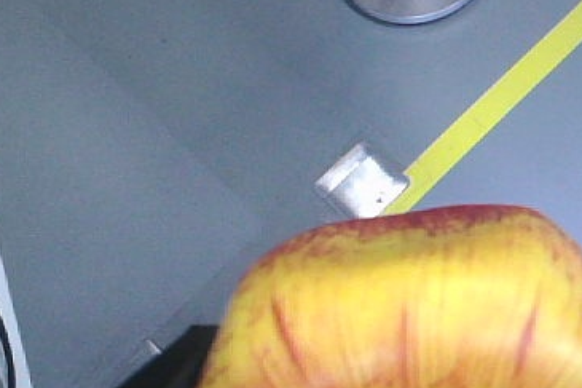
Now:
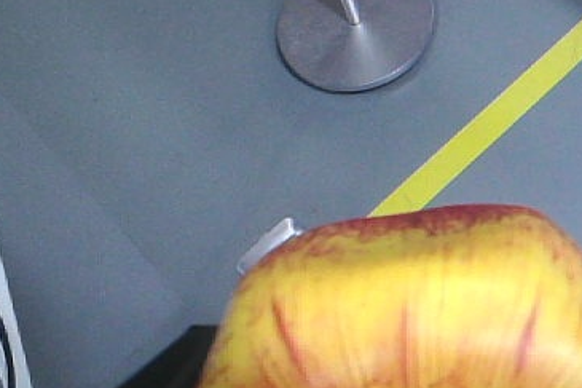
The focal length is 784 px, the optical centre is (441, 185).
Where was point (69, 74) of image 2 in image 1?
[135, 17]
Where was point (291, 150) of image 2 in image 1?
[359, 80]
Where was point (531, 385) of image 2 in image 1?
moved
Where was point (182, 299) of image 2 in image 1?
[263, 219]
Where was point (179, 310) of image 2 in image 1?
[261, 230]
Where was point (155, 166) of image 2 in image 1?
[227, 99]
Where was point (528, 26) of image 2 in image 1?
out of view
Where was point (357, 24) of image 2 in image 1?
out of view
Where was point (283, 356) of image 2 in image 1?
moved
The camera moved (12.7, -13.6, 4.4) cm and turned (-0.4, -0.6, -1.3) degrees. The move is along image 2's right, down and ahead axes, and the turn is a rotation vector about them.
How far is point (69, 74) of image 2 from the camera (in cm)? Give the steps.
Same point in image 1: (135, 17)
Lens distortion: small
With the camera's turn undone = (135, 17) rotated by (0.4, 0.6, 1.3) degrees = (148, 5)
Parallax in x = 148 - 69 = 79 px
Pixels from centre = 148 - 441 = -293 px
Depth = (focal length · move right - pixels from centre · move ahead) / parallax = (784 · 12.7 - (-293) · 4.4) / 79 = (9956.8 - (-1289.2)) / 79 = 11246 / 79 = 142.4 cm
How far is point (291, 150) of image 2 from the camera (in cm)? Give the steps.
Same point in image 1: (359, 80)
Lens distortion: small
With the camera's turn undone = (359, 80) rotated by (0.4, 0.6, 1.3) degrees = (370, 73)
Parallax in x = 370 - 291 = 79 px
Pixels from centre = 370 - 441 = -71 px
Depth = (focal length · move right - pixels from centre · move ahead) / parallax = (784 · 12.7 - (-71) · 4.4) / 79 = (9956.8 - (-312.4)) / 79 = 10269.2 / 79 = 130.0 cm
